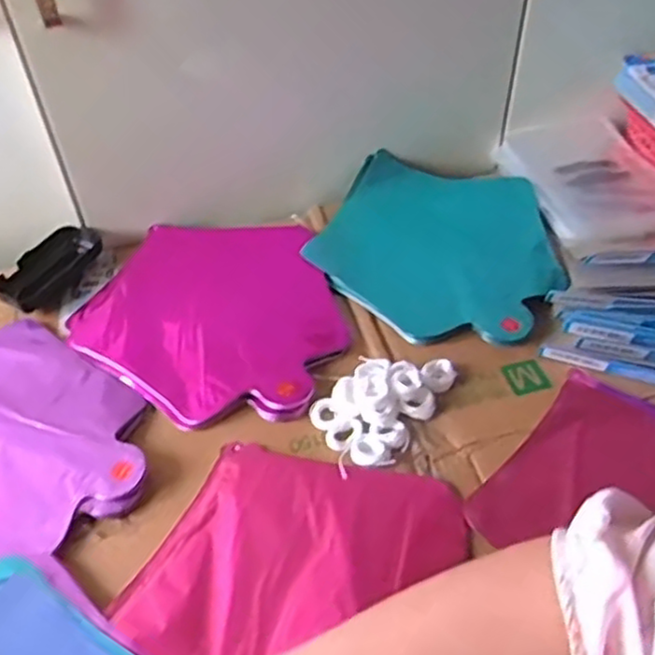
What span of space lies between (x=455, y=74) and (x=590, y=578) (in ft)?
2.026

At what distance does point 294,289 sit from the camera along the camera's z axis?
0.677m

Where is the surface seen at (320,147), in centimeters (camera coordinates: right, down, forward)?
(-0.7, -19.9, 79.4)

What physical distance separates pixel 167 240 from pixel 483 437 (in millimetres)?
371

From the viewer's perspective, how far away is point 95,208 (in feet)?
2.370

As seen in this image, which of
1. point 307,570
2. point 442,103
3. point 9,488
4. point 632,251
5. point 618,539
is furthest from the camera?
point 442,103

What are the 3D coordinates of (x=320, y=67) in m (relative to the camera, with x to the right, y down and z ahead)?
(-0.008, -0.271, 0.753)

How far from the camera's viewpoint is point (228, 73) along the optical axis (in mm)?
696

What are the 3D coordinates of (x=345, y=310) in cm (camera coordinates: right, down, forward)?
(1.7, -1.6, 67.6)

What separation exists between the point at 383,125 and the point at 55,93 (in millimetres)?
357

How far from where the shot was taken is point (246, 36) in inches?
26.44

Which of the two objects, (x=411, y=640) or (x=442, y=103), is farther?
(x=442, y=103)

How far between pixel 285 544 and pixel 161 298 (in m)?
0.283

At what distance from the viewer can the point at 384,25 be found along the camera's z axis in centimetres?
75.9

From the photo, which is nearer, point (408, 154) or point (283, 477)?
point (283, 477)

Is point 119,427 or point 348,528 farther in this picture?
point 119,427

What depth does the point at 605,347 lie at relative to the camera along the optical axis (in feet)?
2.062

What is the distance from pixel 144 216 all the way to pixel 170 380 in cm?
22.3

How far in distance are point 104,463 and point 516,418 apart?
32.5 cm

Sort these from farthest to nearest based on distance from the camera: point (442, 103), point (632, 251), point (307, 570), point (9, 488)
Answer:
point (442, 103), point (632, 251), point (9, 488), point (307, 570)

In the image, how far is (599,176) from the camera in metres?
0.814

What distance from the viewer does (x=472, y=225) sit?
740mm

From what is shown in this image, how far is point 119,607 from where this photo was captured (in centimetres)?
46.5
